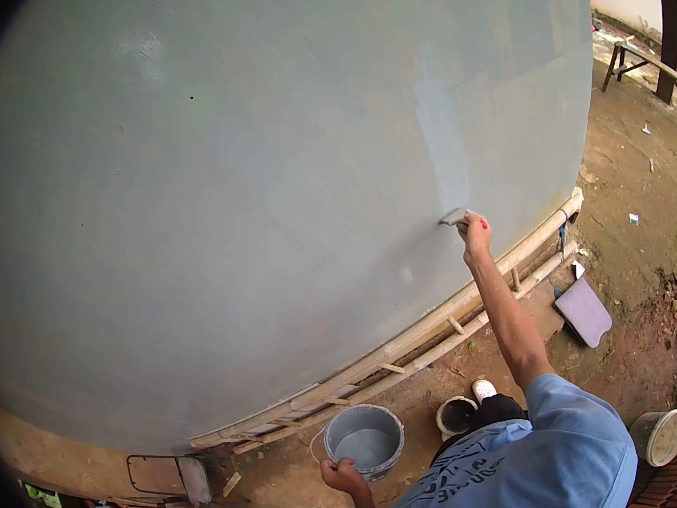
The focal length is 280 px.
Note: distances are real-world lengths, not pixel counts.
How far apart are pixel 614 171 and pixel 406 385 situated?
2.355 metres

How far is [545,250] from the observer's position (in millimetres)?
1410

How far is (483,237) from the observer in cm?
52.7

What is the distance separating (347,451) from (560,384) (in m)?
0.628

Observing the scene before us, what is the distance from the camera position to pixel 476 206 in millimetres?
741

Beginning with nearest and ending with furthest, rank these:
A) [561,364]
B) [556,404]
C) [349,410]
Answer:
[556,404] < [349,410] < [561,364]

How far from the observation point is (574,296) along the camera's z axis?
1.136 meters

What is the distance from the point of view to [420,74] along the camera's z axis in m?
0.396

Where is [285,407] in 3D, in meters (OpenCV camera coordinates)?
(-0.305, 0.828, 1.306)

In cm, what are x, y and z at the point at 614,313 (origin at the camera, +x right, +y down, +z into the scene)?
(168.8, 39.4, 100.7)

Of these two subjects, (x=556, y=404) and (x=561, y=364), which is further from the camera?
(x=561, y=364)

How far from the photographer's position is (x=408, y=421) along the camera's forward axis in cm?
140.1

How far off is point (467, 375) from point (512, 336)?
3.909 ft

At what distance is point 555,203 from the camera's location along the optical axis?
0.973 m

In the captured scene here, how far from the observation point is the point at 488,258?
49.5 cm

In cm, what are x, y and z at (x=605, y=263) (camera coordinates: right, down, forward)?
(176.8, 8.0, 117.4)

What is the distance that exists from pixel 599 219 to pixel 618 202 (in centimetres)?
26.9

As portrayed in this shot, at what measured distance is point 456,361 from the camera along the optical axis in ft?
4.666

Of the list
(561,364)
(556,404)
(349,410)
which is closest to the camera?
(556,404)

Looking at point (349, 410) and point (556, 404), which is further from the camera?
point (349, 410)

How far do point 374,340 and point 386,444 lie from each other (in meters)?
0.552

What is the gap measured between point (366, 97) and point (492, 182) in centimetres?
51.5
